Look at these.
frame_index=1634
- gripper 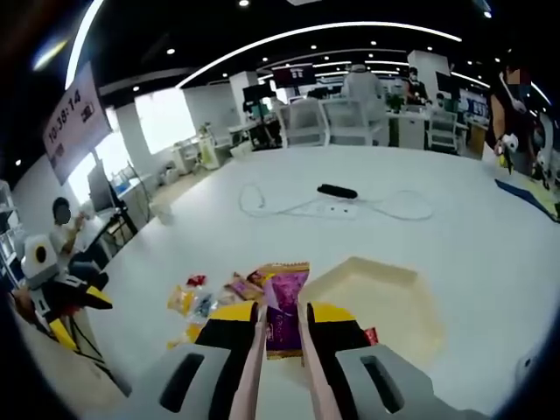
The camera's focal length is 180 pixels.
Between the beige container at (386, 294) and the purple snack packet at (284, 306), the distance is 0.19 m.
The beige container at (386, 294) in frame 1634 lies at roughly 0.23 m from the camera.
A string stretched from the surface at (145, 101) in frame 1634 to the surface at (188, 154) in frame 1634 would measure 2.10 m.
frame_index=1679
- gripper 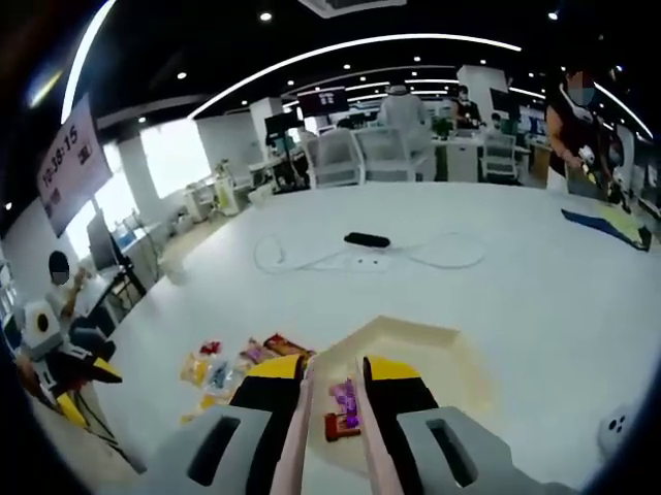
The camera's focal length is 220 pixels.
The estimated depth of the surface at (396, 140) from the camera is 1.47 m.
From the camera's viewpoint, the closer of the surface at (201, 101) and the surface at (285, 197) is the surface at (285, 197).
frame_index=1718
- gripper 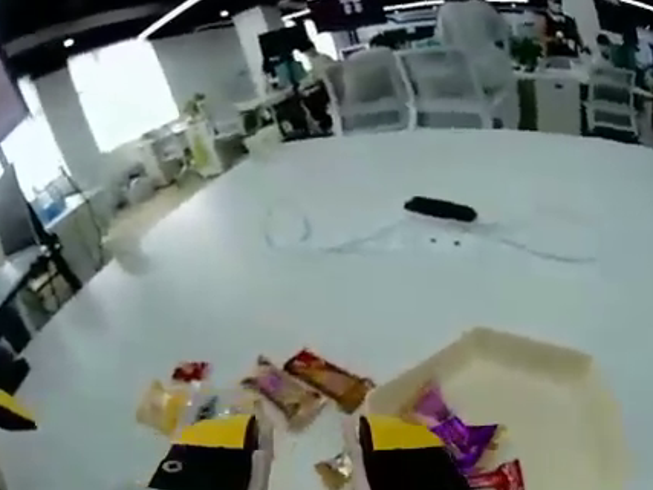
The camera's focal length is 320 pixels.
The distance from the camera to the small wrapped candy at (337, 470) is 0.20 m.
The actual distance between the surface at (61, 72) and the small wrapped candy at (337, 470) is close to 5.52 m.
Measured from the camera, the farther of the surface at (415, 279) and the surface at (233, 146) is the surface at (233, 146).
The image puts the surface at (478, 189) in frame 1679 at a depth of 0.69 m.
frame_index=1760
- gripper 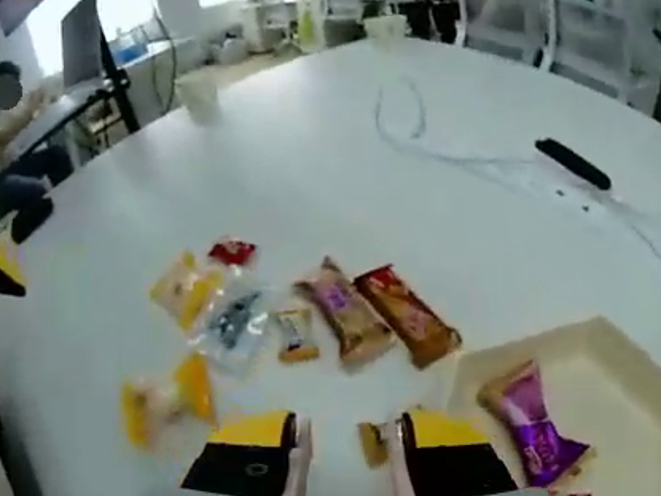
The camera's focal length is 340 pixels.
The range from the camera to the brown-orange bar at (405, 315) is 0.22 m.
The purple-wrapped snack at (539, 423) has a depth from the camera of 0.14 m.
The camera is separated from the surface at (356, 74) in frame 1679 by 4.16 m.
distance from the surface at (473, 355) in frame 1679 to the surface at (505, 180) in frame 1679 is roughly 2.77 m
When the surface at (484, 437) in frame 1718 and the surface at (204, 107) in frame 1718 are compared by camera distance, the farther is the surface at (204, 107) in frame 1718.
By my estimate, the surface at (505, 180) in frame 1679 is 1.93 m from the camera.
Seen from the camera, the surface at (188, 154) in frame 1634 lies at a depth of 4.06 m.
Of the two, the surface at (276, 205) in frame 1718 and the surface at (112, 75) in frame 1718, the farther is the surface at (112, 75) in frame 1718.
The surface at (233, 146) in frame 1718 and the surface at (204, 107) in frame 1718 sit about 0.62 m from each other.
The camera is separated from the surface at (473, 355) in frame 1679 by 0.21 m.
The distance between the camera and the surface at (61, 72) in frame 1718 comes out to 3.04 m.
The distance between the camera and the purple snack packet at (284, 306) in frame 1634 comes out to 0.12 m.
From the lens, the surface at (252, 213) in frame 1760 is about 0.34 m away.
